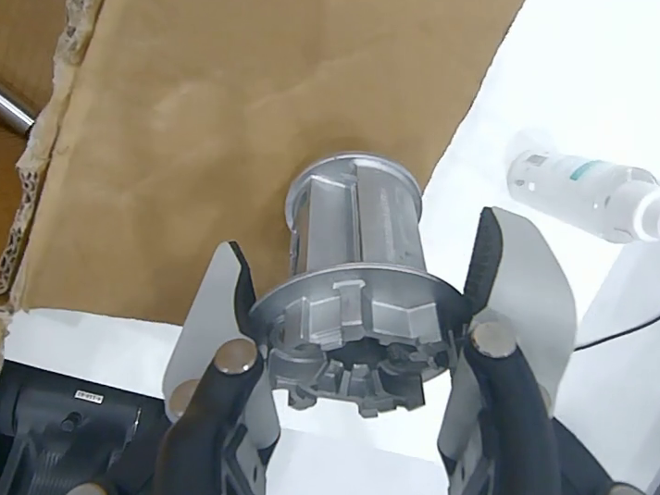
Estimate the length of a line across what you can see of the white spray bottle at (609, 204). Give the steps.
Actual size ≈ 3.9 cm
Endpoints: (603, 239), (618, 165)
Apparent size = √((618 − 603)² + (239 − 165)²) = 76 px
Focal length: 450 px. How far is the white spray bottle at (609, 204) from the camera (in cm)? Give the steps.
Depth = focal length × actual size ÷ apparent size = 450 × 3.9 ÷ 76 = 23.1 cm
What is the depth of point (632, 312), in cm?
109.3
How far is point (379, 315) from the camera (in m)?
0.10
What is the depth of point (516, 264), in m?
0.10
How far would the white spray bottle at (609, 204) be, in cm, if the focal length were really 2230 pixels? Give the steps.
Depth = focal length × actual size ÷ apparent size = 2230 × 3.9 ÷ 76 = 114.4 cm
